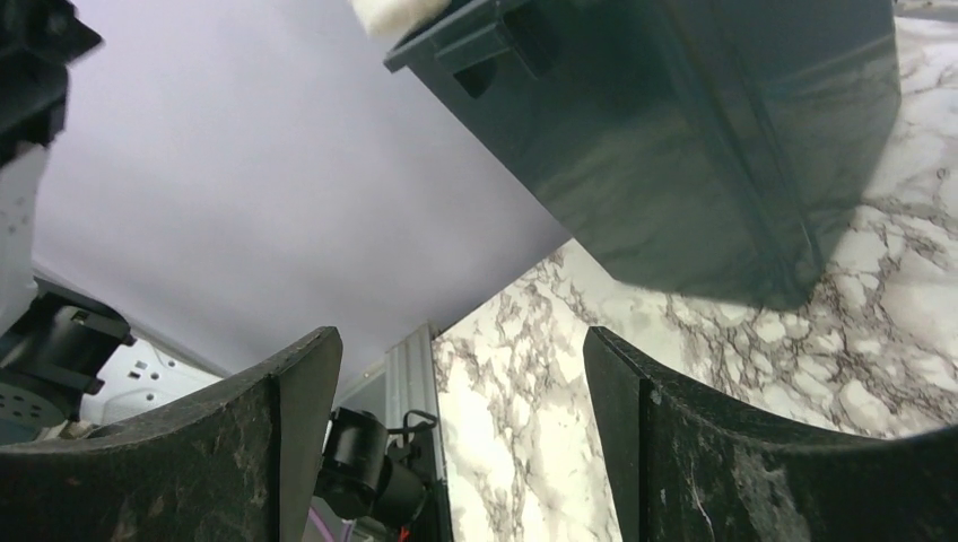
<question>is the marble at (843, 364) left of the gripper?</question>
<answer>No</answer>
<question>From the bin at (684, 117) to the marble at (843, 364): what is the 3D move in camera-relative left/right, up/down and forward/back? Report lengths in m.</question>
<answer>Right by 0.151 metres, down by 0.160 metres and forward by 0.075 metres</answer>
